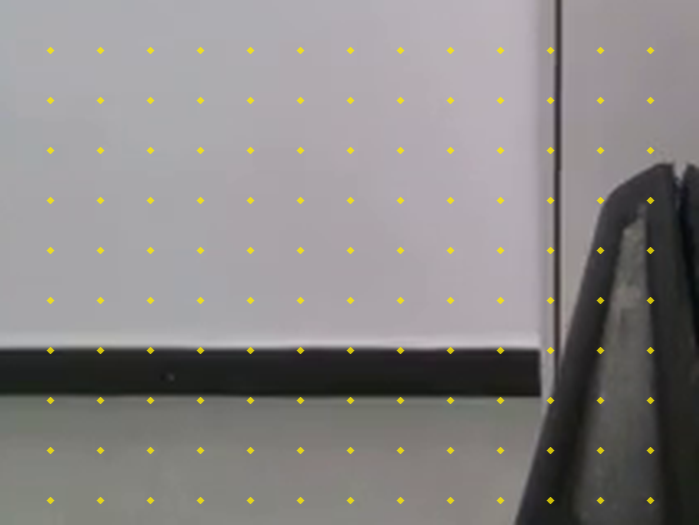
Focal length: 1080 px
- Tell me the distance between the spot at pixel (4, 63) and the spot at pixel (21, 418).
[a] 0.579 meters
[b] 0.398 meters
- [b] 0.398 meters
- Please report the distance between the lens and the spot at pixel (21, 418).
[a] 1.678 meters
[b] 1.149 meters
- [b] 1.149 meters
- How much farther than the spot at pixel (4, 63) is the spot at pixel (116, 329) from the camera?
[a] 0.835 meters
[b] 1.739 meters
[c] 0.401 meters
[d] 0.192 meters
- [d] 0.192 meters
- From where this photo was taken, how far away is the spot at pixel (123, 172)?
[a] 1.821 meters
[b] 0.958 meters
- [b] 0.958 meters
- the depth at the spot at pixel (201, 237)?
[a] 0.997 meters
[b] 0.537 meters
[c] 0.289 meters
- [a] 0.997 meters
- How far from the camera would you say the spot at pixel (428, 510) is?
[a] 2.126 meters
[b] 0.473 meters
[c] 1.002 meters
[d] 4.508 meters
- [c] 1.002 meters
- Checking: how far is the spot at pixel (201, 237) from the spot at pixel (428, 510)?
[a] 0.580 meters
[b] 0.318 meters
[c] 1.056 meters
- [b] 0.318 meters
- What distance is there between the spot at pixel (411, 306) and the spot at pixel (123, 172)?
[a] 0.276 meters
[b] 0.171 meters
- [a] 0.276 meters
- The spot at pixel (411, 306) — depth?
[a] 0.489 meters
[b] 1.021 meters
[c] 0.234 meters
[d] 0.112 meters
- [b] 1.021 meters
